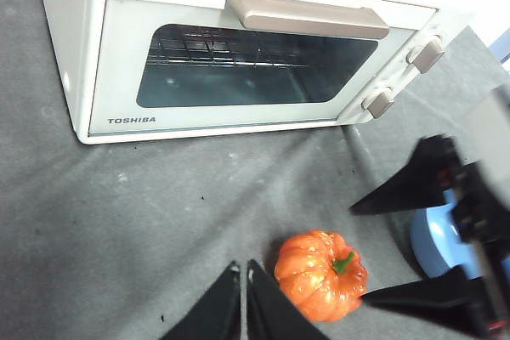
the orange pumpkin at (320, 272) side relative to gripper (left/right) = right
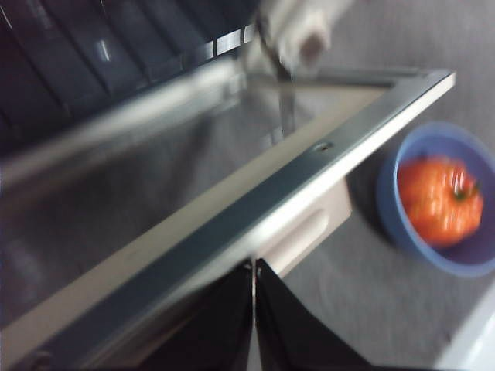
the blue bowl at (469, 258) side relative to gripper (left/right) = right
